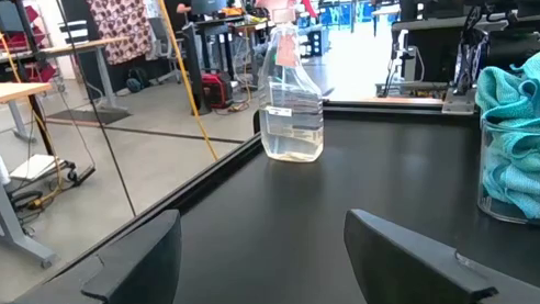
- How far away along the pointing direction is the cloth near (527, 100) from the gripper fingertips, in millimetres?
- 262 mm.
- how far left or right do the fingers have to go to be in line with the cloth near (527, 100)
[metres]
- Right by 0.288 m.
